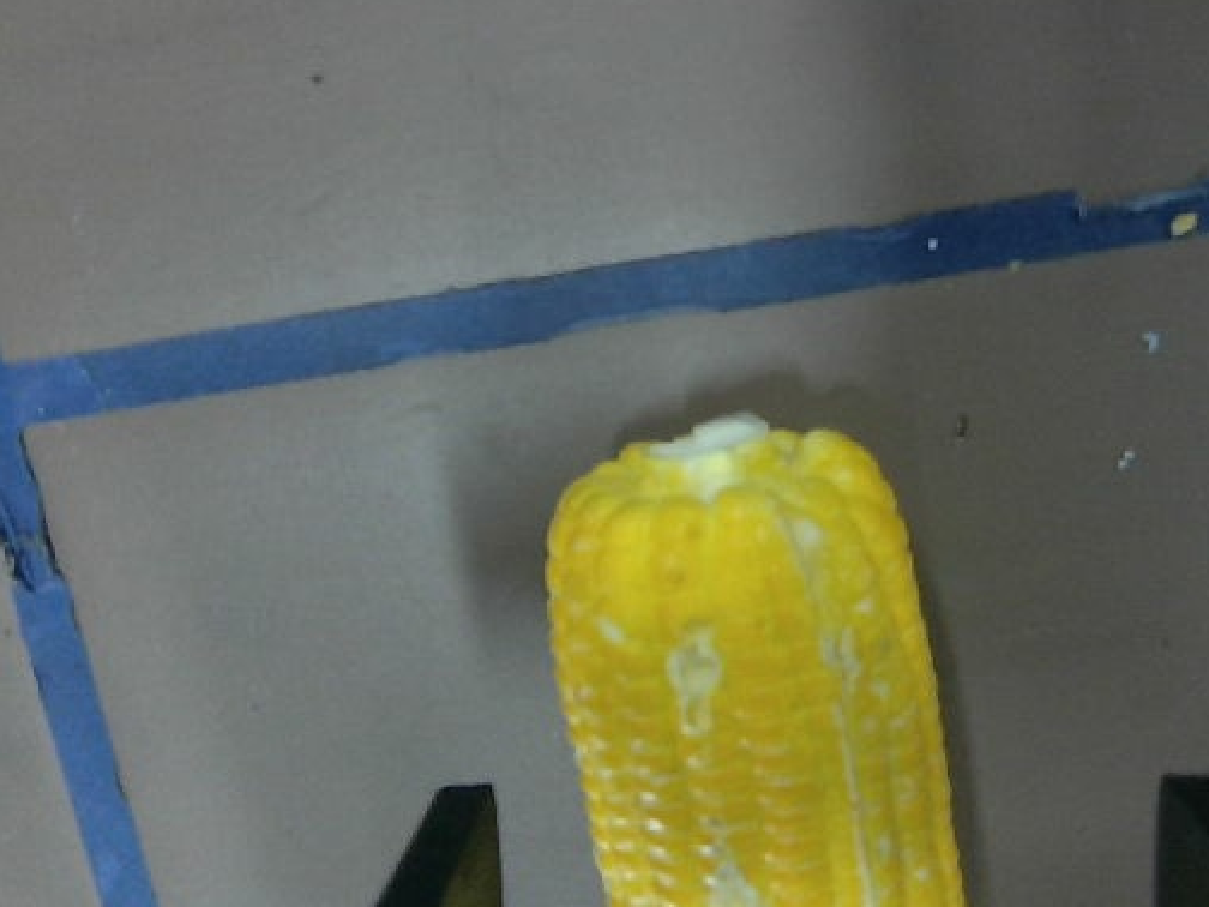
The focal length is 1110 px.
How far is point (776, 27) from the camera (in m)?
0.165
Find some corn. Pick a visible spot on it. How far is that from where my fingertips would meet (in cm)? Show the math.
Where the fingertips would meet: at (819, 811), depth ≈ 16.0 cm
Corn: at (744, 673), depth ≈ 13.5 cm
Ahead = object depth − fingertip depth = 13.5 − 16.0 = -2.5 cm
Right of the fingertips ≈ -1.1 cm
Down from the fingertips ≈ -2.6 cm
Total distance = √(ahead² + right² + down²) = √((-2.5)² + (-1.1)² + (-2.6)²) = 3.8 cm
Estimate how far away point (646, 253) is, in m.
0.172
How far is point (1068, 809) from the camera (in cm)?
18.9
